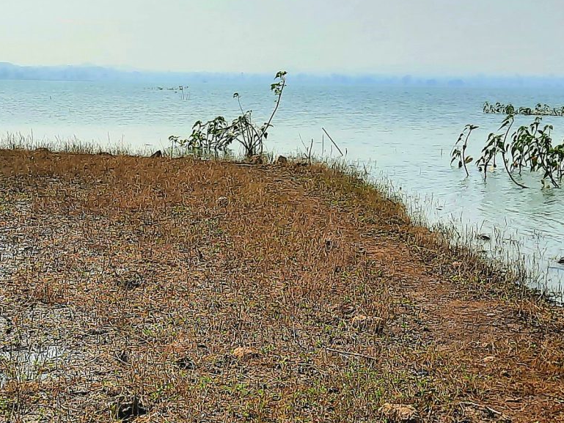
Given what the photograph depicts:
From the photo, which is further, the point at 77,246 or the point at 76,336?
the point at 77,246

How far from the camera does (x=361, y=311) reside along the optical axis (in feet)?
30.7

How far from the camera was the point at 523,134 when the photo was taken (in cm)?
2613

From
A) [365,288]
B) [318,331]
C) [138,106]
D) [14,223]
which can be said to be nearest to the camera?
[318,331]

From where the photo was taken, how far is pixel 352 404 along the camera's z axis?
6553 mm

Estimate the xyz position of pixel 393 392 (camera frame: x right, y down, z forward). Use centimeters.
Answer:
(77, 134, 697)

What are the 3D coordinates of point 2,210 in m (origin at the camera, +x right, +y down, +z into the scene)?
(-4.52, -0.02, 13.97)

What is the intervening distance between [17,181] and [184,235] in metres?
6.11

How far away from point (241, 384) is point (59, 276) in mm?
3770

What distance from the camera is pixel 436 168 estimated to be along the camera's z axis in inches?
1134

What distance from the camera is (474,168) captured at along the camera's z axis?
96.1ft

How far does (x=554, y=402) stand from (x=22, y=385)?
397 centimetres

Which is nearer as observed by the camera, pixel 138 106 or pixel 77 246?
pixel 77 246

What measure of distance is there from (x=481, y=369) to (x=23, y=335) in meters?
3.85

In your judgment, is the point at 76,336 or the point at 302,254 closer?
the point at 76,336

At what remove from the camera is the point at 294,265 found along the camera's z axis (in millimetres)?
10978

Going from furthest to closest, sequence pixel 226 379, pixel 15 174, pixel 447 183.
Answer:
pixel 447 183 > pixel 15 174 > pixel 226 379

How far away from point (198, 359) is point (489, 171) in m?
21.9

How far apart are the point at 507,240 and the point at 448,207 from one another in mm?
4376

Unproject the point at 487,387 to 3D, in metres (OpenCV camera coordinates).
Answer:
(1.51, 1.36, 7.46)

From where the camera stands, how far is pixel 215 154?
84.2 feet

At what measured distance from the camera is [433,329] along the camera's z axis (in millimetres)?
9078

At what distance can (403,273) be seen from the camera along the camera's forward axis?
1147cm
